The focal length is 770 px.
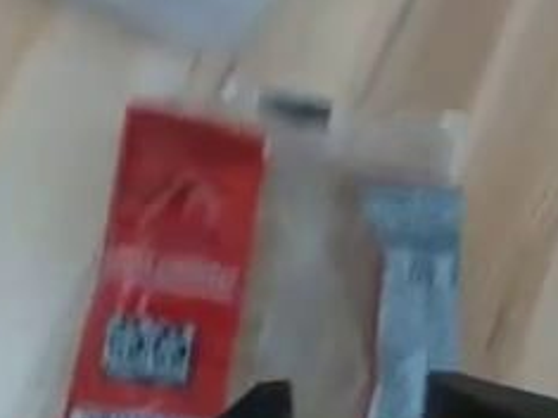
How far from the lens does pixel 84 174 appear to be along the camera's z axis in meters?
0.226

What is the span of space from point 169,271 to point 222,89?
0.200 feet

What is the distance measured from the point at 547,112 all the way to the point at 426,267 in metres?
0.074

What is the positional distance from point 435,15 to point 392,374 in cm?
12.3

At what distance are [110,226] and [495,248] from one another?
122 mm

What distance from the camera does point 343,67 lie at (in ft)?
0.835

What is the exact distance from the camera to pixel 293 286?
23.0 cm

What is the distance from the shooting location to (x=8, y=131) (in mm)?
225

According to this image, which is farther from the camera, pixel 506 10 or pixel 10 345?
pixel 506 10

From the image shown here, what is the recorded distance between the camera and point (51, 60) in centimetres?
23.4

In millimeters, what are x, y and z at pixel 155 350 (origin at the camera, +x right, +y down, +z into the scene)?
(-34, 39, 212)

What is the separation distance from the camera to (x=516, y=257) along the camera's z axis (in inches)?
9.82

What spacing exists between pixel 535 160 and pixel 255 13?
0.105 m

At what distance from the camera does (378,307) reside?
0.766ft

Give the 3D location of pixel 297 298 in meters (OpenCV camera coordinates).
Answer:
(0.006, 0.027, 0.229)

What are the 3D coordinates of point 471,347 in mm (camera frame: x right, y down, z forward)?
(60, 43, 236)

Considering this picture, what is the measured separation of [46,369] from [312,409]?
0.249 feet

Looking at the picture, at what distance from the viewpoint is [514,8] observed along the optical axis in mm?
276

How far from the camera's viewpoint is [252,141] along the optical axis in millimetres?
240
